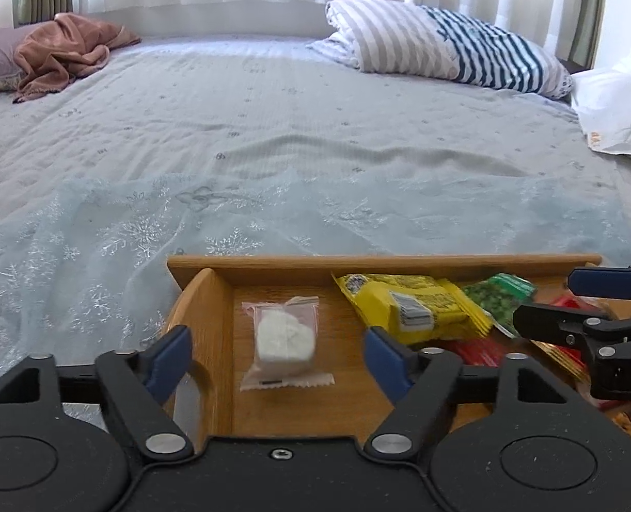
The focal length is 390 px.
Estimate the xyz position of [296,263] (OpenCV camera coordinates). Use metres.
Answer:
(-0.012, 0.005, 0.243)

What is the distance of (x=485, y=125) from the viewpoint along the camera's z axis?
0.662 metres

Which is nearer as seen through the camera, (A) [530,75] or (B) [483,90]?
(B) [483,90]

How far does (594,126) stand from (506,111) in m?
0.307

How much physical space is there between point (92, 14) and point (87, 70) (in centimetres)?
68.6

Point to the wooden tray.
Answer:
(387, 262)

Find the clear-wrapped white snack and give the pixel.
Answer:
(286, 343)

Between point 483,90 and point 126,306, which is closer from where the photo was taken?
point 126,306

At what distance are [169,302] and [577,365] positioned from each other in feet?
0.842

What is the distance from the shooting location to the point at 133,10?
1124 millimetres

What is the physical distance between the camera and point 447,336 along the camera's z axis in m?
0.203

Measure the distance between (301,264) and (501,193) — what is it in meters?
0.279

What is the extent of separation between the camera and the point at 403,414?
0.237 ft

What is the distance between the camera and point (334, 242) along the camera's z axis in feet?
0.978

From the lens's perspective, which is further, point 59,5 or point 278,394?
point 59,5

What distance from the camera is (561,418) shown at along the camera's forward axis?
6.2 centimetres

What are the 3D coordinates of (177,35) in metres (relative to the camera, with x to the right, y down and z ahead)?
(-0.510, -0.837, 1.219)

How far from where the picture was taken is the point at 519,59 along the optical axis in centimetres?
104.1

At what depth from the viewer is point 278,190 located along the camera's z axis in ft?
1.169
